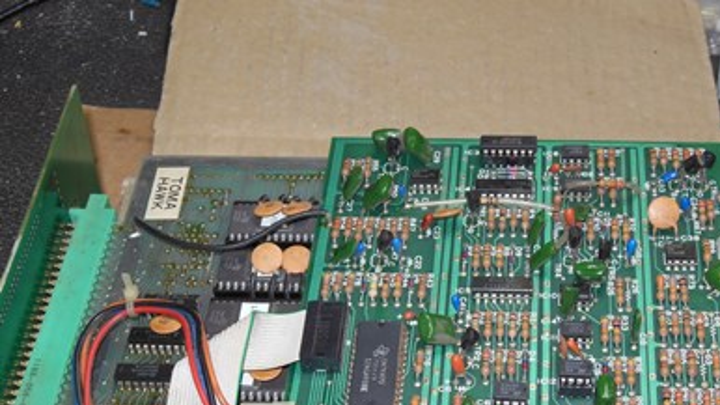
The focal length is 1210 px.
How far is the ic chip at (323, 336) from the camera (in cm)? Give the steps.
Opposite edges: (327, 301), (317, 370)
Real size ~ 2.2 cm
Size in the image = sqrt((327 - 317)**2 + (370 - 301)**2) = 70 px
Depth = focal length * real size / size in the image = 1210 * 2.2 / 70 = 38.0 cm
